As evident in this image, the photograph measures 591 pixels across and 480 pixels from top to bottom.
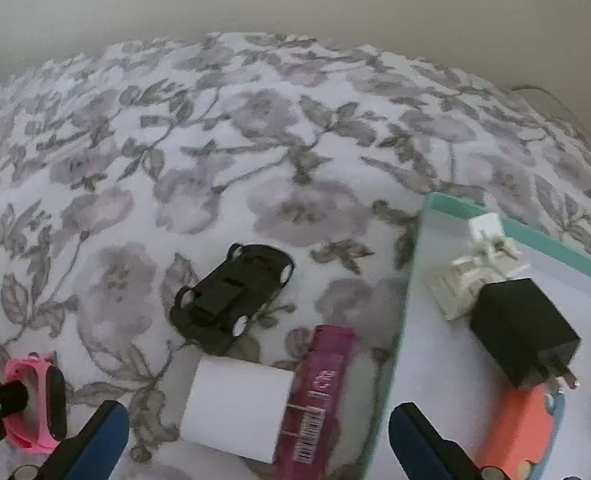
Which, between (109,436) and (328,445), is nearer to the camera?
(109,436)

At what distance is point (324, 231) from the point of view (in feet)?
0.688

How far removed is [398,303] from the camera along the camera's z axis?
18.2cm

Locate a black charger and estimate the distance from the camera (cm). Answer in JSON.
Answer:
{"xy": [523, 338], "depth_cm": 13.2}

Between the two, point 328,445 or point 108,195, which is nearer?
point 328,445

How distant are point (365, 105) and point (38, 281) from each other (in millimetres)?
306

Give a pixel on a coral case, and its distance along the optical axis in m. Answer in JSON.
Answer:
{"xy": [518, 436], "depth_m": 0.116}

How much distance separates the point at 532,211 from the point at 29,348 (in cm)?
38.3

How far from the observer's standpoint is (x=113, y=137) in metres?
0.281

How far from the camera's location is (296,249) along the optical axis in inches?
7.97

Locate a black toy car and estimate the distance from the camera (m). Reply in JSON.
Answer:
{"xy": [234, 294], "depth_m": 0.156}

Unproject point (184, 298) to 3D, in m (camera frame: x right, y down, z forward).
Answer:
(-0.054, 0.028, 0.156)

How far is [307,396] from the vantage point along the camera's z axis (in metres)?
0.145

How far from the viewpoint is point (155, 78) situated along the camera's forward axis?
1.134 feet

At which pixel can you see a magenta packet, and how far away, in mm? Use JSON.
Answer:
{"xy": [315, 404], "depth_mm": 143}

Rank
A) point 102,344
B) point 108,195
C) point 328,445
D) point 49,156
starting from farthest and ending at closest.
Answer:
point 49,156, point 108,195, point 102,344, point 328,445

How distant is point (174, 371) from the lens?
0.160 m

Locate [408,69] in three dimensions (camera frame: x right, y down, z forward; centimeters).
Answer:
(13.2, -20.0, 34.0)

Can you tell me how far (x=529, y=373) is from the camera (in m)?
0.120

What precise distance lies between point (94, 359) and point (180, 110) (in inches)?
9.23

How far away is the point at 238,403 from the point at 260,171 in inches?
6.36

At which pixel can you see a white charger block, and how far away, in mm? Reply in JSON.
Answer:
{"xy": [234, 409], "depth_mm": 126}

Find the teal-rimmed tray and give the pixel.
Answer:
(405,338)
